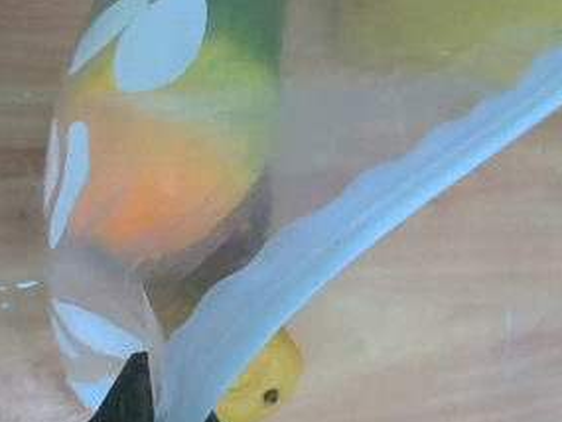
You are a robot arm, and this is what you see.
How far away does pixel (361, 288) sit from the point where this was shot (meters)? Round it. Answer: 0.42
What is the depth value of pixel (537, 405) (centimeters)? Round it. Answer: 49
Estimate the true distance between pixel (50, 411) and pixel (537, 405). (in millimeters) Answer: 308
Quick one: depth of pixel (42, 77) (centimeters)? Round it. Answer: 33
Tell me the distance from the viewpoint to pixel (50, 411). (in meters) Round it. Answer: 0.33
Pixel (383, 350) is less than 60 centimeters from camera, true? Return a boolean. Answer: True
